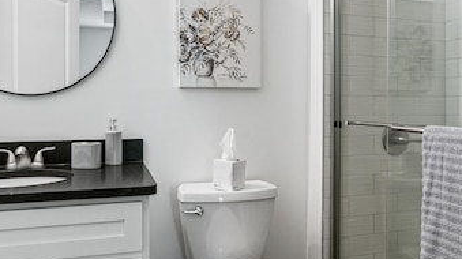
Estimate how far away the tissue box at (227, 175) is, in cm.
187.6
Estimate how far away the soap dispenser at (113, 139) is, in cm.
186.3
